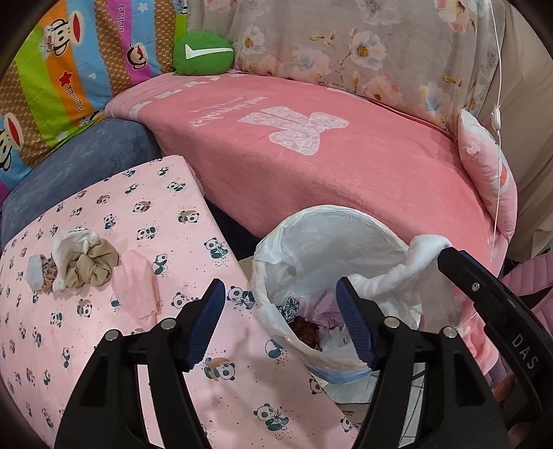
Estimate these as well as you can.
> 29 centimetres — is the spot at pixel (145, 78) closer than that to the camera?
no
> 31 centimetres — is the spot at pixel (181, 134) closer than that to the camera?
no
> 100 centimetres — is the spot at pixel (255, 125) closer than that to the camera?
yes
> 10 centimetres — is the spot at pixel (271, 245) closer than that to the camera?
no
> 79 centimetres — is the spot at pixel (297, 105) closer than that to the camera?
yes
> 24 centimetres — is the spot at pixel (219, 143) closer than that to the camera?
no
